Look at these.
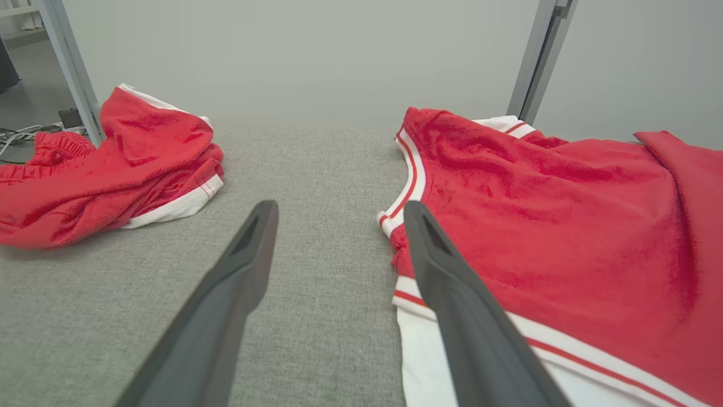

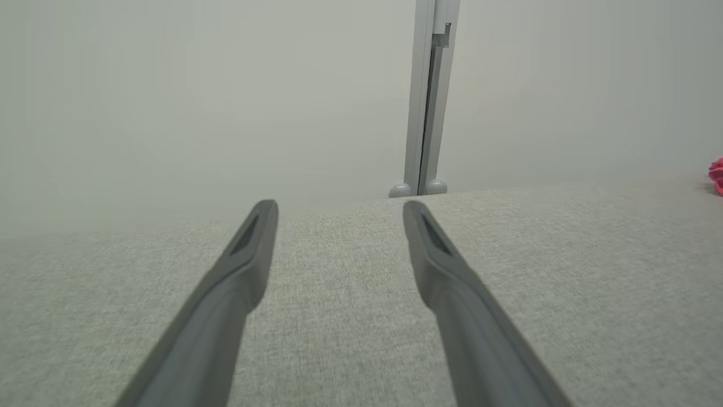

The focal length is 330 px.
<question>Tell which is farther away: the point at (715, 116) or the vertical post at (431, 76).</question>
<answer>point at (715, 116)</answer>
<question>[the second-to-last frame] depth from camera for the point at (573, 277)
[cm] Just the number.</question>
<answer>21</answer>
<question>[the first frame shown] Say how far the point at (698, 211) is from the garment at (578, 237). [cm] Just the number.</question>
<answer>12</answer>
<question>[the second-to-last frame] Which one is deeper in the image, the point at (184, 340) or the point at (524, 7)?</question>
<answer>point at (524, 7)</answer>
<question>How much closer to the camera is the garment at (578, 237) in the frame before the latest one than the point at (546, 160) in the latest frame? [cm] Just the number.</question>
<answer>40</answer>
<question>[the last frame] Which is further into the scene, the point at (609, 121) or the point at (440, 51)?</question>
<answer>point at (609, 121)</answer>
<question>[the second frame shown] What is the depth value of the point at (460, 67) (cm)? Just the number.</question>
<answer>52</answer>
